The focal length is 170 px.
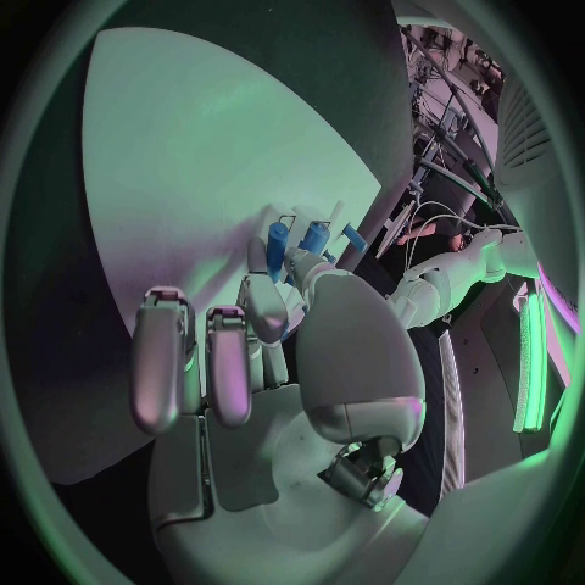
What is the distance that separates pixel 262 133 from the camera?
79 millimetres

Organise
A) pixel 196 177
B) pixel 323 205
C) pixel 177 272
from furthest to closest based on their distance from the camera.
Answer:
1. pixel 323 205
2. pixel 177 272
3. pixel 196 177

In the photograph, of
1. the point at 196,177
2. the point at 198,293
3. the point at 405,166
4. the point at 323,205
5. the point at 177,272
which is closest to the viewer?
the point at 196,177

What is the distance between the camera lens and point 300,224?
13.8 cm

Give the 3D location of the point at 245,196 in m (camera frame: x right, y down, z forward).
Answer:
(-0.028, -0.050, 0.100)

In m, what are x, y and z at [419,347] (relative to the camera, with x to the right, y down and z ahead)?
(1.726, 0.593, 1.696)

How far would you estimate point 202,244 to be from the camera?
0.322ft

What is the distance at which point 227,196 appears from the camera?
0.09 meters

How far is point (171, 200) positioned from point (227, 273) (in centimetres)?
7.2

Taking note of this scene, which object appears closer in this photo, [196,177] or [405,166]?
[196,177]

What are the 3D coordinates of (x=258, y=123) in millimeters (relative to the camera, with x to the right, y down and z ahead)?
(-16, -76, 73)

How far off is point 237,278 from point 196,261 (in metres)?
0.05

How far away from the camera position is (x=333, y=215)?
201 millimetres

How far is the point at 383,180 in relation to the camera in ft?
0.89

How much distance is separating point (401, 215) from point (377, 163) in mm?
1536

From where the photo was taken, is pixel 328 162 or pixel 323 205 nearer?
pixel 328 162

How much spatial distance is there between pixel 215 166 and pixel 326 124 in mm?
91

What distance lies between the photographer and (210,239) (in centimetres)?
10.0

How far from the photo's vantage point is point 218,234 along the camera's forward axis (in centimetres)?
10.3

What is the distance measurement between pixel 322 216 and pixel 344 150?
0.06 m

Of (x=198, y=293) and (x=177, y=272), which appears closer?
(x=177, y=272)

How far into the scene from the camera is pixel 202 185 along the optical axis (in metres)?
0.07

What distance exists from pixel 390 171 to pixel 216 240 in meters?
0.36
